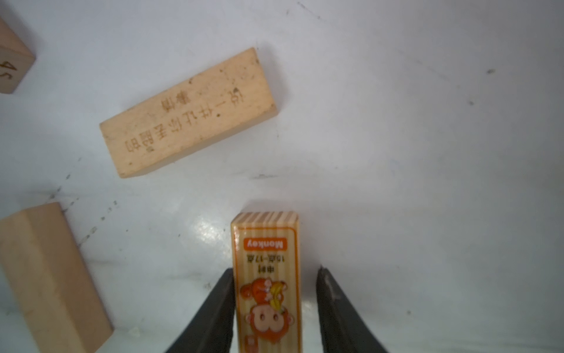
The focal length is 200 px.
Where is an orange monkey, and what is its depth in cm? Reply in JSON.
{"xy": [264, 275], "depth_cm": 8.0}
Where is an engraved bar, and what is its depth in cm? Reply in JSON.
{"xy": [189, 112], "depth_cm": 8.3}
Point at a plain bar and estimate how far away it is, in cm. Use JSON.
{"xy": [51, 275], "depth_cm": 9.5}
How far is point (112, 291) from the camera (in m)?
0.108
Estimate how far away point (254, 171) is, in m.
0.096
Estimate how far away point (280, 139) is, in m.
0.093
